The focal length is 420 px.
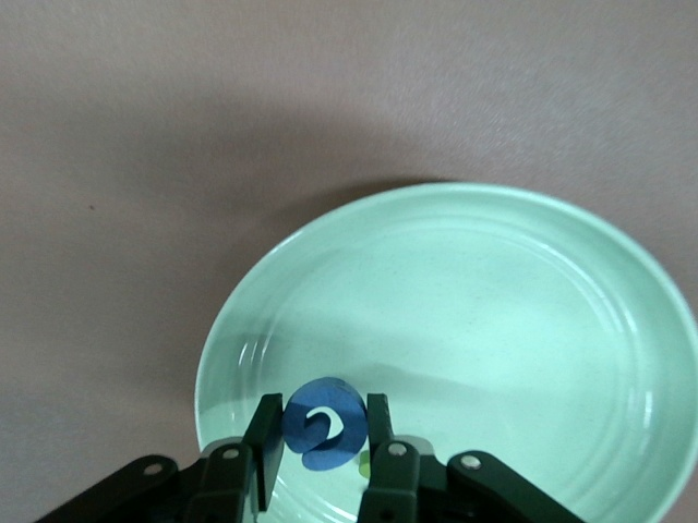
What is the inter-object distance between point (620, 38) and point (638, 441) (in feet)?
0.53

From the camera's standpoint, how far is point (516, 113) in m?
0.16

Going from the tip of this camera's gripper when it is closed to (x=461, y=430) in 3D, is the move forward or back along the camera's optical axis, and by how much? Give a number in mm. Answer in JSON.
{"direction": "forward", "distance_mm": 27}

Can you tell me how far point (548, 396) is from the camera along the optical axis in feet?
0.60

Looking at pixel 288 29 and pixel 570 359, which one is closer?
pixel 288 29

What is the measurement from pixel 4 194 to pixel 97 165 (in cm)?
4.3

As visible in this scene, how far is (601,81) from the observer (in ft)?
0.50

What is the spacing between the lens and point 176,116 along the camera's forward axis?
6.32 inches

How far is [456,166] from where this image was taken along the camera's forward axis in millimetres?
162

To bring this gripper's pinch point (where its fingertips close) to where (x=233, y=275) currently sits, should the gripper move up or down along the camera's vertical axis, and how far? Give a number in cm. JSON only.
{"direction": "up", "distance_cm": 5.5}

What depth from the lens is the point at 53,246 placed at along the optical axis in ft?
0.58

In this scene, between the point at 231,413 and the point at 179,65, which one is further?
the point at 231,413

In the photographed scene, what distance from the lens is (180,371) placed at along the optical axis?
0.631ft

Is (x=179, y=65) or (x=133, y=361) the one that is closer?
(x=179, y=65)

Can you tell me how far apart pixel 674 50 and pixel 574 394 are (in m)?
0.14

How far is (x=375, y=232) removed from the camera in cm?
16.1

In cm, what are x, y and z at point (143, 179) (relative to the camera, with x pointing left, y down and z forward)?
(8.3, -3.4, 16.8)

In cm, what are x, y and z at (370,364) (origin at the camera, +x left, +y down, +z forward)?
(-0.8, 4.4, 18.3)

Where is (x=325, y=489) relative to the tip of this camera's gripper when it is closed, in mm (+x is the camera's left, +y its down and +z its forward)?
(2, 49, 37)

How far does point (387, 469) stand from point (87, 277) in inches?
5.95

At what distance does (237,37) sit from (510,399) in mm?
184

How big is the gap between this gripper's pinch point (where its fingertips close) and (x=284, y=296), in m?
0.05

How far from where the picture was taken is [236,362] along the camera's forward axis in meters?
0.17

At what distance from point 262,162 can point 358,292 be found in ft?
0.21

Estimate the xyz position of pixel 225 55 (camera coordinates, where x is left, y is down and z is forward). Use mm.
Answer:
(46, -77, 154)
